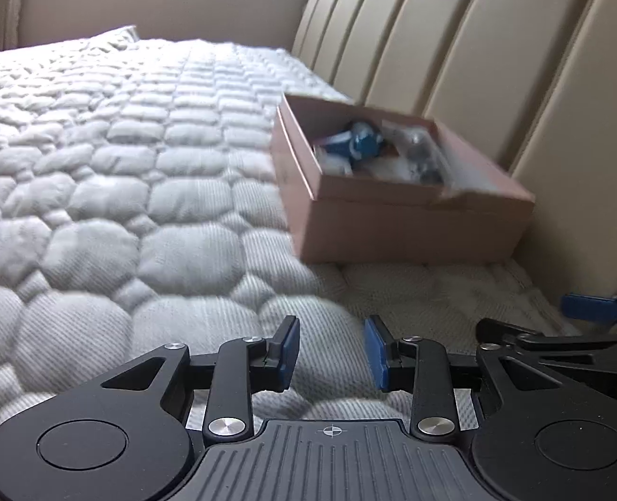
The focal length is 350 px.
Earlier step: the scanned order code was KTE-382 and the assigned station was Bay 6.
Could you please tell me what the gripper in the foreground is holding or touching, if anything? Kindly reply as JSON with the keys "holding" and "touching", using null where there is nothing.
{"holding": null, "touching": null}
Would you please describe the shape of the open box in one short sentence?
The open box is rectangular.
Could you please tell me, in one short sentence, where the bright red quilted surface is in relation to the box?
The quilted surface is pale grey or white rather than bright red, and it lies beneath the box.
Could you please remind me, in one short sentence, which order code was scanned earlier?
The order code scanned earlier was KTE-382.
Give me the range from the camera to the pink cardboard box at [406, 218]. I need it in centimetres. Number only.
23.6
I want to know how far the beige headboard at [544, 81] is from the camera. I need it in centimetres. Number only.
26.6
